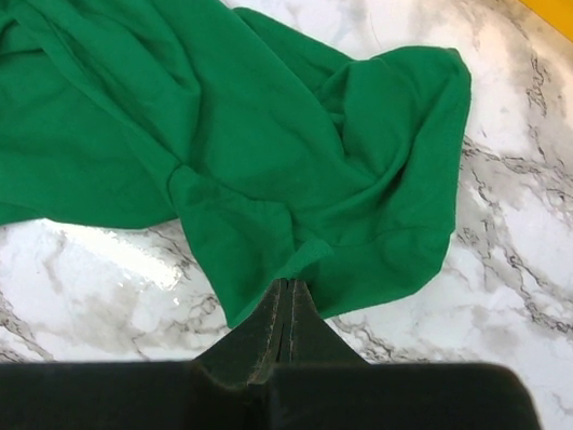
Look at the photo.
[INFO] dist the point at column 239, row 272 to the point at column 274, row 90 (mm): 118
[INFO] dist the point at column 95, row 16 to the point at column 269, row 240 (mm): 177
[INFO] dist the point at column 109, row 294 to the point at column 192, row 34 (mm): 185
